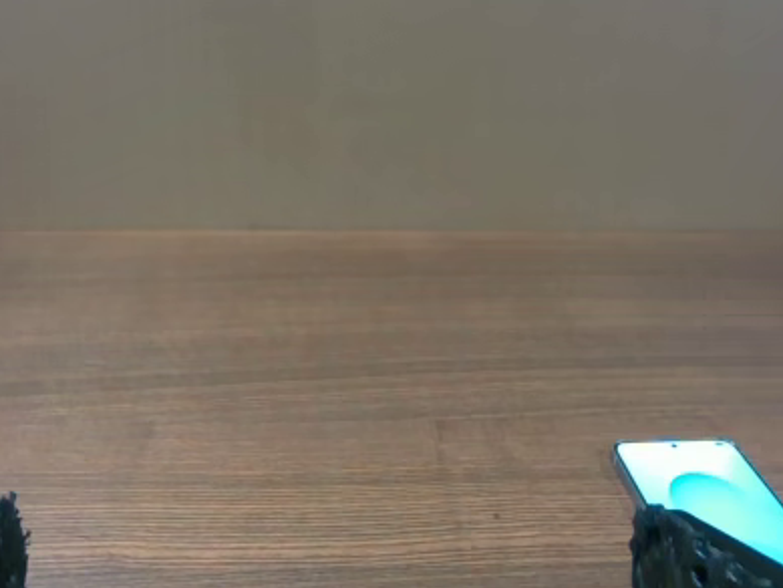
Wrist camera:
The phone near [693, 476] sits 12.3 in from the gripper's fingertips.
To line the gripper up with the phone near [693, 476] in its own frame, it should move 7.3 in to the right and 6.2 in down.
